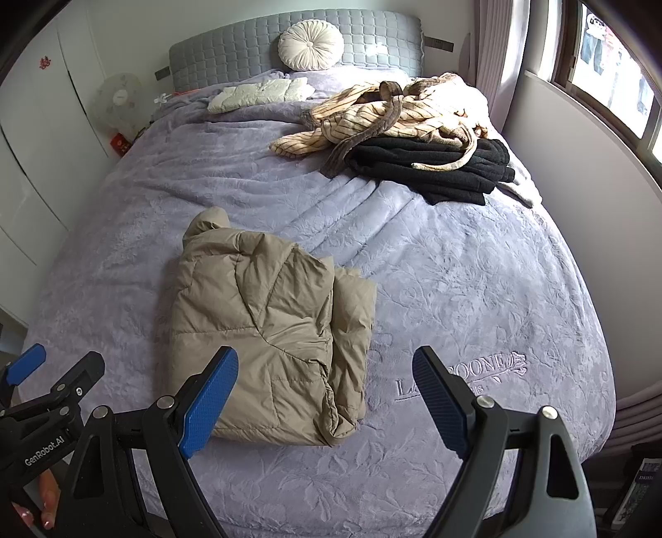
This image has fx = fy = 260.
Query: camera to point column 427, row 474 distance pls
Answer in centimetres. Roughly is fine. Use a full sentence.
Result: Point column 427, row 474 appears at a camera distance of 27 centimeters.
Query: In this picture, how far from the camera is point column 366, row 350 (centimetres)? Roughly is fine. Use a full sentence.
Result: Seen from the camera, point column 366, row 350 lies at a depth of 33 centimeters.
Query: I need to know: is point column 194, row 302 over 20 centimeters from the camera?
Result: yes
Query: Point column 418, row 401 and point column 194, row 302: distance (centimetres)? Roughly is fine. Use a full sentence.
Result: From point column 418, row 401 to point column 194, row 302 it is 36 centimeters.
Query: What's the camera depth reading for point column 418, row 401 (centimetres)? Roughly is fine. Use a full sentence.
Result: Point column 418, row 401 lies at roughly 34 centimeters from the camera.
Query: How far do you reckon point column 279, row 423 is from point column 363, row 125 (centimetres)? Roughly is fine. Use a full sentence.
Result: Taking depth into account, point column 279, row 423 and point column 363, row 125 are 64 centimeters apart.
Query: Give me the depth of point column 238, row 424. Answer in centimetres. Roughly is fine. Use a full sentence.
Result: Along the camera's viewing axis, point column 238, row 424 is 25 centimeters out.
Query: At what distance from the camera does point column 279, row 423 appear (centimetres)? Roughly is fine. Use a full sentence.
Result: Point column 279, row 423 has a depth from the camera of 26 centimeters.
